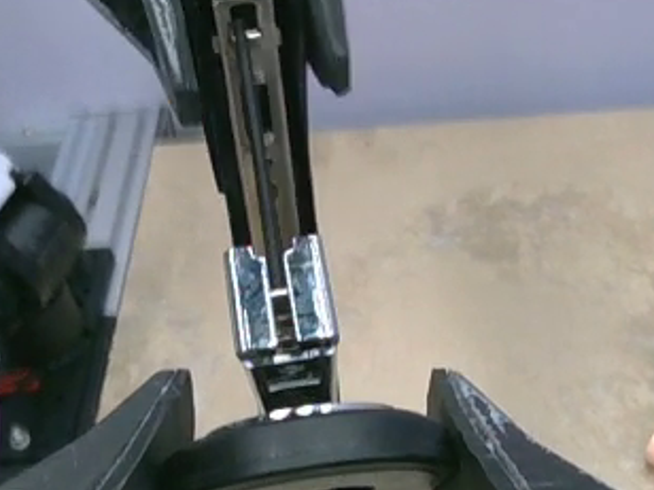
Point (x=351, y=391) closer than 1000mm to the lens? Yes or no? Yes.
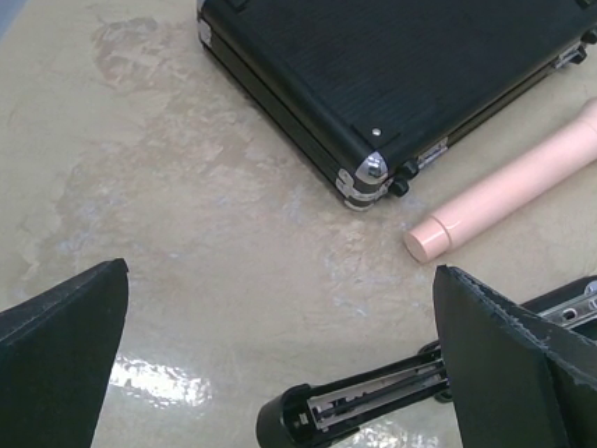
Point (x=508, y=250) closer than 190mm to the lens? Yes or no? No.
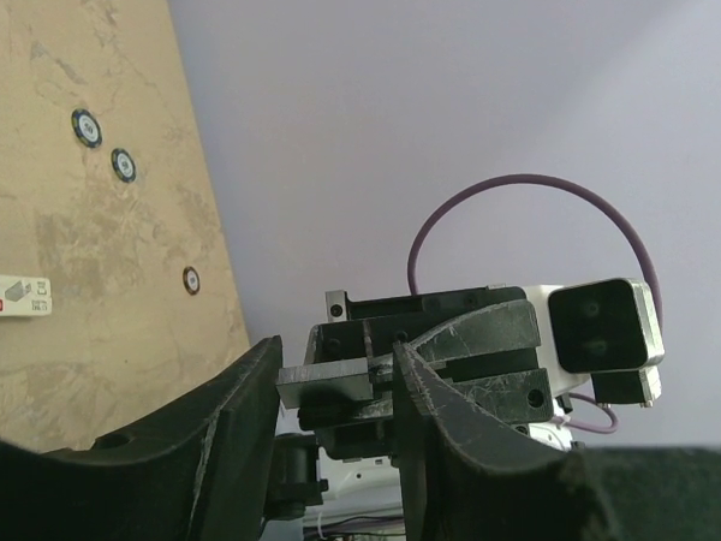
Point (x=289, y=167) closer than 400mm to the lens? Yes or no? No.
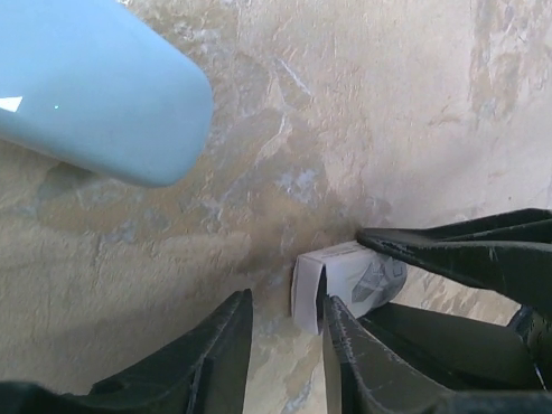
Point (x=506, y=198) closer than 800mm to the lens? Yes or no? Yes.
